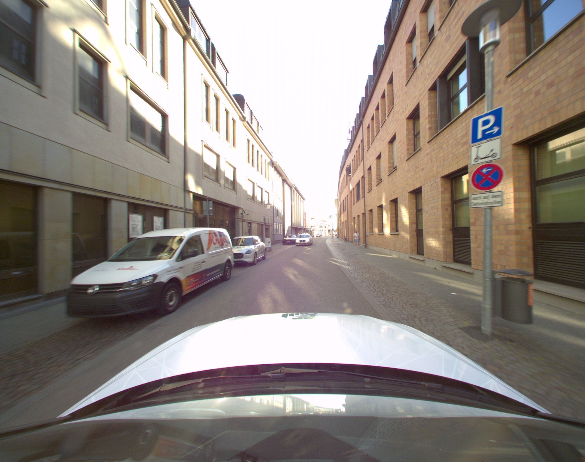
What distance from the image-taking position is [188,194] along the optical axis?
11.8 meters

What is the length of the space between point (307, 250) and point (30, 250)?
15.5 m

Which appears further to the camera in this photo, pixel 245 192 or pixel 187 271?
pixel 245 192

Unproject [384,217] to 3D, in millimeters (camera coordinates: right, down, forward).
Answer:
(6181, -877, 15488)

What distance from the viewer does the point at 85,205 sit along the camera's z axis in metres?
6.41

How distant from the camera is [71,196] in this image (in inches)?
230

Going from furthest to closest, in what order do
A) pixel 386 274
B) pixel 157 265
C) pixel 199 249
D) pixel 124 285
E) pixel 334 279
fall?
pixel 386 274 > pixel 334 279 > pixel 199 249 > pixel 157 265 > pixel 124 285

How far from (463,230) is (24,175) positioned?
40.3ft

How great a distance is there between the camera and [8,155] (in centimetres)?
460

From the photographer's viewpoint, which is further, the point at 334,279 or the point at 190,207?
the point at 190,207

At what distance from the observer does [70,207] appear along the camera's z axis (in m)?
5.89

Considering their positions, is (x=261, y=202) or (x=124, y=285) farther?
(x=261, y=202)

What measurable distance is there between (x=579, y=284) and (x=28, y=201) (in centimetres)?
1178

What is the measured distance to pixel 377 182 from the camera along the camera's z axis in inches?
676

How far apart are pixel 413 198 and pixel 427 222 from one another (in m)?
2.31

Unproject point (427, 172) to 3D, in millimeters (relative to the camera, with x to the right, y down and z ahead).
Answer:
(5512, -2385, 9192)

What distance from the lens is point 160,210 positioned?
9.61m

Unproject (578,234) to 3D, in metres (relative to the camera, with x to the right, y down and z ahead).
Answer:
(5.39, 0.10, 4.19)

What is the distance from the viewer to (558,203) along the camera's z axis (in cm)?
456

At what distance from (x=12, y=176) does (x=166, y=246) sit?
10.9 ft

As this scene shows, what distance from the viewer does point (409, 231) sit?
1119cm

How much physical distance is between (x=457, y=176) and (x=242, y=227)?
16072mm

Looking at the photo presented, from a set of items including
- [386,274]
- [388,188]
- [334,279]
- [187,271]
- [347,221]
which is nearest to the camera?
[187,271]
